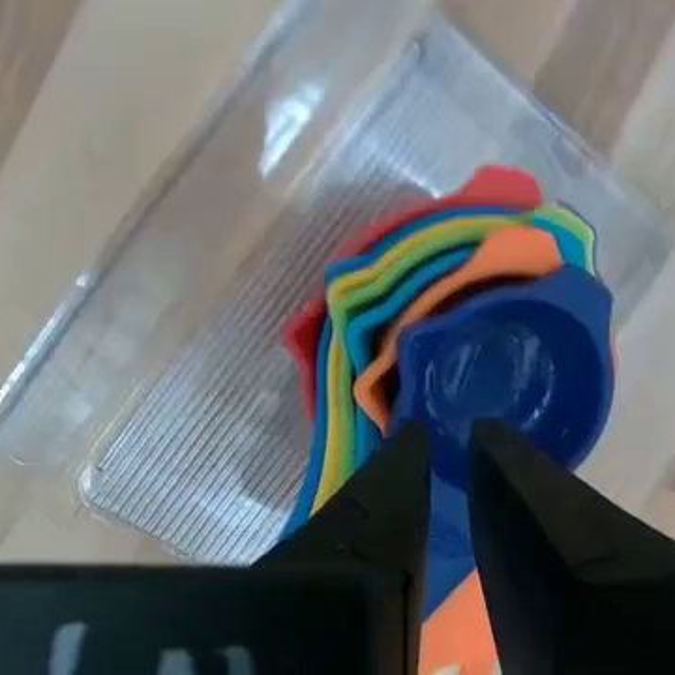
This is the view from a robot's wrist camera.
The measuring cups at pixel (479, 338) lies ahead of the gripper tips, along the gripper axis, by 1.5 in.
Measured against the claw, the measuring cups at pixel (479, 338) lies right.
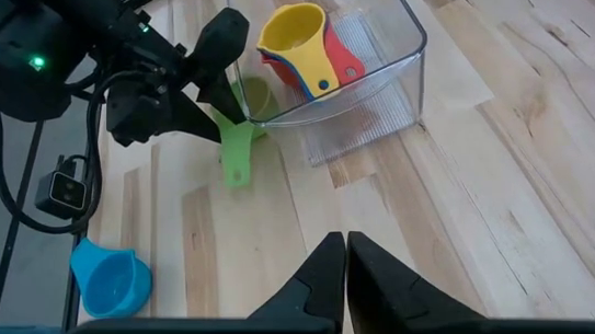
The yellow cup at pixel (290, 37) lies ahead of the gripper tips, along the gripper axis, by 12.4 in.
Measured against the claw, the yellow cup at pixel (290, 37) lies left.
